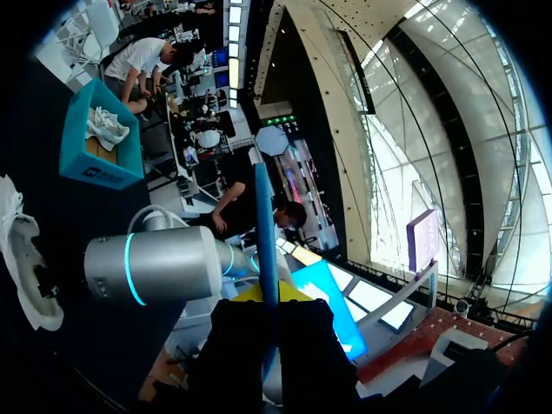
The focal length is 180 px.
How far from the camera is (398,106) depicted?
139.80 inches

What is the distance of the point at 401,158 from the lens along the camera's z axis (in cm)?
412.5

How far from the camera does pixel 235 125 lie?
629.6cm

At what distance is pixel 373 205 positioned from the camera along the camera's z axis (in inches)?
204.63

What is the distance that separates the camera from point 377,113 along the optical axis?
4.33 metres

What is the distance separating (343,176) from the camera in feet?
17.88

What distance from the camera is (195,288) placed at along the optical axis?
185 millimetres

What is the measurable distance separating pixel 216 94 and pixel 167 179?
5253 millimetres

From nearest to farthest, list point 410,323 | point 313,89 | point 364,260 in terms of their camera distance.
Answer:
point 410,323 → point 313,89 → point 364,260

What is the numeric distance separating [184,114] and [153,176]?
0.98 meters

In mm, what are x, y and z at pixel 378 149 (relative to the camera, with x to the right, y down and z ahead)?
(3066, -1745, 4706)

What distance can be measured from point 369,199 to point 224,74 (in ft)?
22.02

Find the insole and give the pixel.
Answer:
(266,243)

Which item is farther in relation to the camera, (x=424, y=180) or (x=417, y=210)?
(x=417, y=210)

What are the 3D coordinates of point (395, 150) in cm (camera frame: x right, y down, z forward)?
(334.9, -162.2, 421.9)

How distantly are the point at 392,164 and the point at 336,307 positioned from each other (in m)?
4.67

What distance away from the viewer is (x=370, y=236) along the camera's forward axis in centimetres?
547.4

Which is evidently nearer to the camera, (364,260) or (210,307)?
(210,307)
